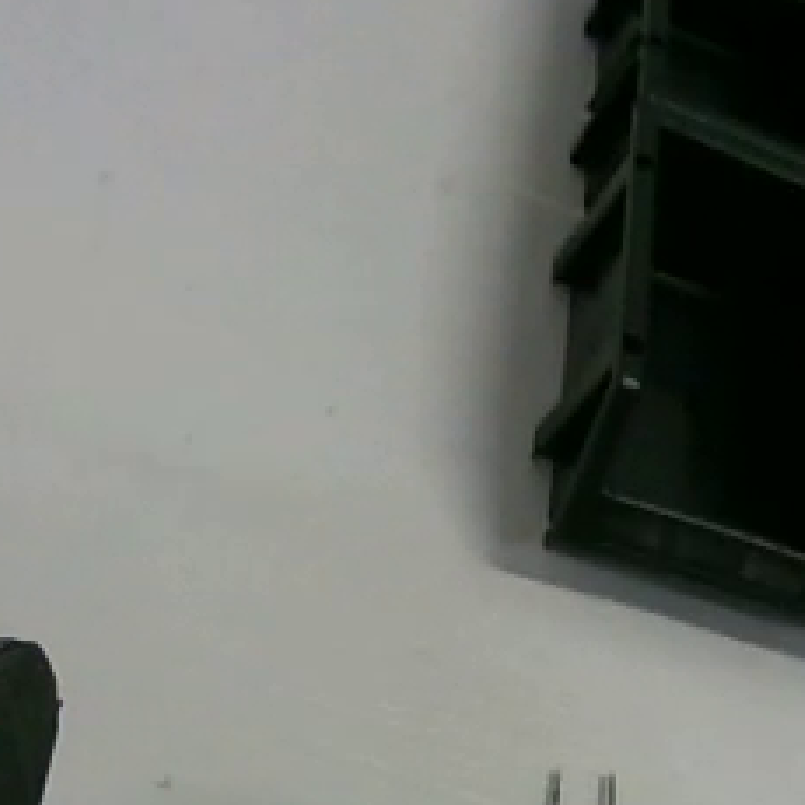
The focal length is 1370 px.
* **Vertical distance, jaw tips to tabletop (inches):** 11.0
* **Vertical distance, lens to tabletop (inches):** 16.1
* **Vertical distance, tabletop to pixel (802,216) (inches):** 2.4
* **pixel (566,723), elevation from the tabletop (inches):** 0.0
